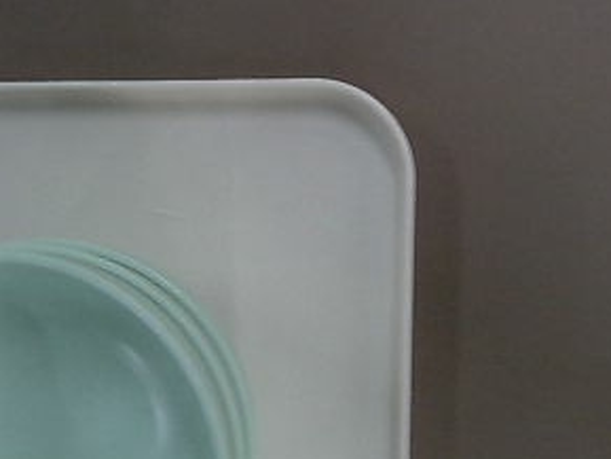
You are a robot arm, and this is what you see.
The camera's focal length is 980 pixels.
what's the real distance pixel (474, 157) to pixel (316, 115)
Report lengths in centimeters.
5.7 centimeters.
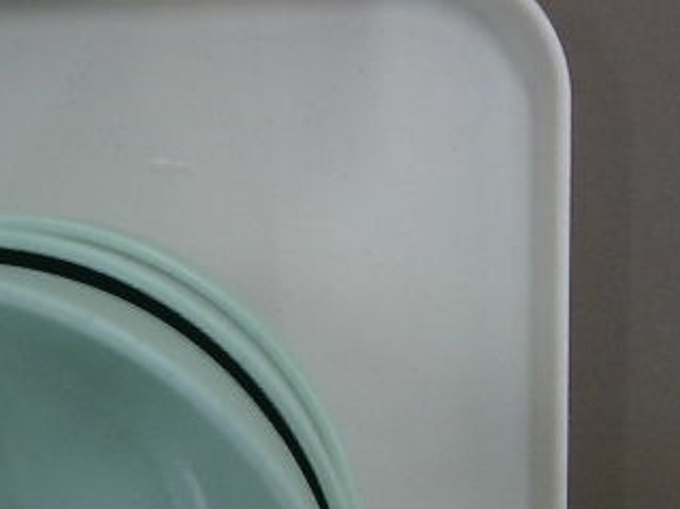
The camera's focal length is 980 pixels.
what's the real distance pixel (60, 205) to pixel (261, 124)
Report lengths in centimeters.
5.3 centimeters.
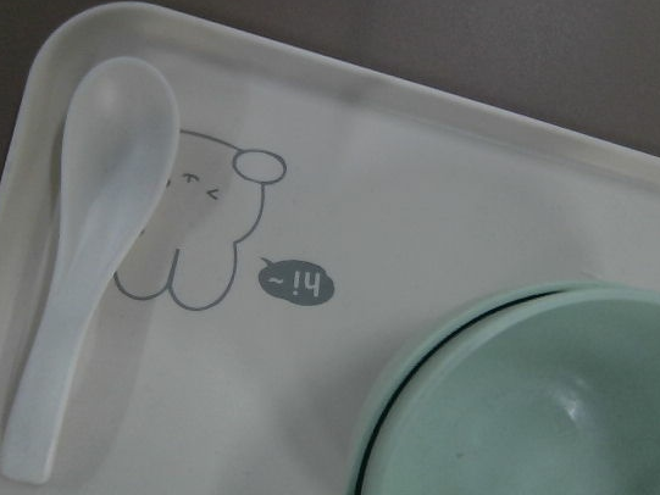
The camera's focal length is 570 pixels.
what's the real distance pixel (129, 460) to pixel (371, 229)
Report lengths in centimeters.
12.1 centimeters.
